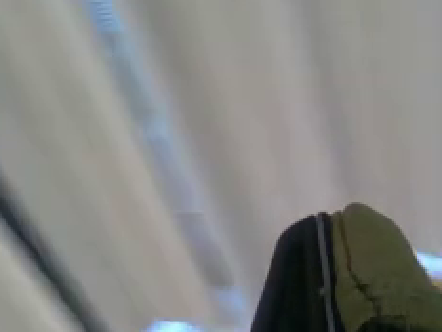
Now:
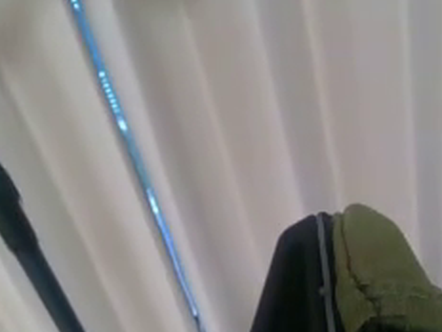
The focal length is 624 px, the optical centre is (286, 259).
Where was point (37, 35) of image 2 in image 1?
out of view
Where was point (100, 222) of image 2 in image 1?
[59, 83]
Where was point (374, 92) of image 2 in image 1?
out of view
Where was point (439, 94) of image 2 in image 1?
out of view
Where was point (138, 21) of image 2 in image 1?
out of view
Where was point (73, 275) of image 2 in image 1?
[36, 151]
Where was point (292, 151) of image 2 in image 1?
out of view
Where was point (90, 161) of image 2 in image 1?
out of view
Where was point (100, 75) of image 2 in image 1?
out of view
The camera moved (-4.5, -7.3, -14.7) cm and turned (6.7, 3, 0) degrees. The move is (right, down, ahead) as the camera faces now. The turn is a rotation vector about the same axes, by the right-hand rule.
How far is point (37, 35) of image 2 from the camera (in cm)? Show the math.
Same point in image 1: out of view, so can't triangulate
Depth by eye ≈ 70.9 cm
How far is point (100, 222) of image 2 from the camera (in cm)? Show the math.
Same point in image 1: (59, 83)
Lens distortion: small
With the camera's turn undone = (59, 83) rotated by (-6.7, -3, 0) degrees = (28, 157)
Parallax in x = 28 - 100 = -72 px
Pixels from centre = 28 - 286 = -258 px
Depth = (focal length · move right - pixels from centre · move ahead) / parallax = (624 · (-4.5) - (-258) · (-14.7)) / (-72) = (-2808 - 3792.6) / (-72) = -6600.6 / (-72) = 91.7 cm
